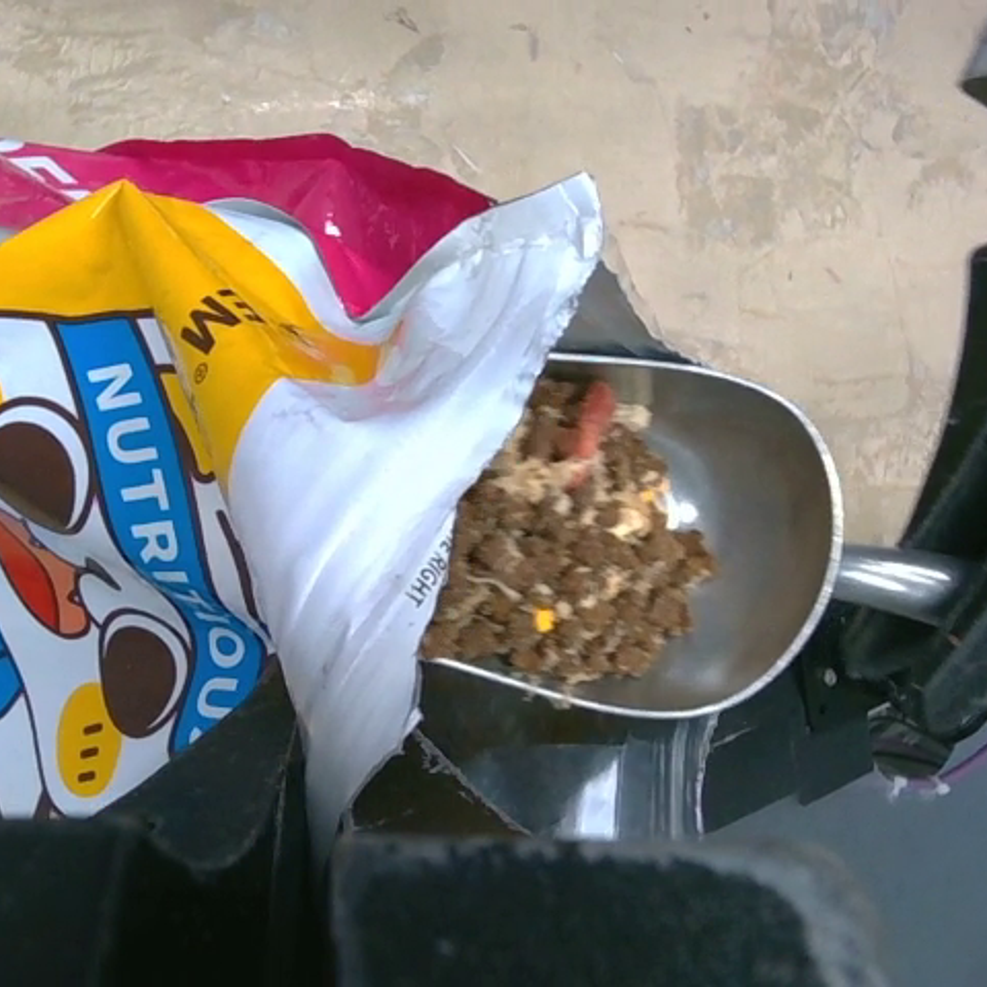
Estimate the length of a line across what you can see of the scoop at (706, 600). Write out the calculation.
Physical size ≈ 7.7 cm
Opposite edges: (663, 718), (781, 400)
Size in the image = √((781 − 663)² + (718 − 400)²) = 339 px
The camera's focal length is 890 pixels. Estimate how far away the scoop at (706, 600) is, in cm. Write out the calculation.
Depth = focal length × physical size ÷ size in the image = 890 × 7.7 ÷ 339 = 20.2 cm
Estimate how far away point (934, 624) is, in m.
0.23
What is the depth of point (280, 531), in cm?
10.4
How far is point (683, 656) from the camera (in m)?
0.21
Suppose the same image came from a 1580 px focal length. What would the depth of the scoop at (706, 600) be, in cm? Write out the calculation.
Depth = focal length × physical size ÷ size in the image = 1580 × 7.7 ÷ 339 = 35.9 cm
